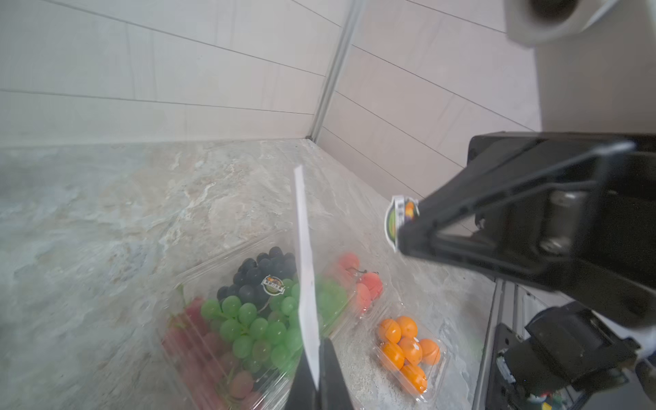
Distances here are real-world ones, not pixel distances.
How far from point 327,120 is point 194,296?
710 millimetres

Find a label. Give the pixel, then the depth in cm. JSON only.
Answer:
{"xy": [273, 284], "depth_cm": 24.2}

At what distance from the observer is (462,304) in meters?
0.455

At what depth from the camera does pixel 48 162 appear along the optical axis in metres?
0.352

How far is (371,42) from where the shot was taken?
2.179 feet

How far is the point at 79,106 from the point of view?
1.338 ft

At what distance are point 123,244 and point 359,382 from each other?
34.4cm

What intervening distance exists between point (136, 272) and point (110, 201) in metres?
0.137

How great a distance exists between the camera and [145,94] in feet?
1.501

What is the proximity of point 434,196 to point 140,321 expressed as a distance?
1.003ft

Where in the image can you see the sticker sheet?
(304, 256)

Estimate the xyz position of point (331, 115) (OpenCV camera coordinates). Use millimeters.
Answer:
(45, -331, 812)

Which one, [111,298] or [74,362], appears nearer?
[74,362]

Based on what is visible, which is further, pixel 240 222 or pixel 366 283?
pixel 240 222

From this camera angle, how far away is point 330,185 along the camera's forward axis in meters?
0.621

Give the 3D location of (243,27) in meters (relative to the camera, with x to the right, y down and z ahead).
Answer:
(-0.165, -0.385, 0.501)

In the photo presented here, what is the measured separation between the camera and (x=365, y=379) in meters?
0.282

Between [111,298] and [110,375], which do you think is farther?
[111,298]

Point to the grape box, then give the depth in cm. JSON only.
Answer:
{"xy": [245, 319], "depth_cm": 22.8}

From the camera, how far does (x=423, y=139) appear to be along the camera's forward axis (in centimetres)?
64.5
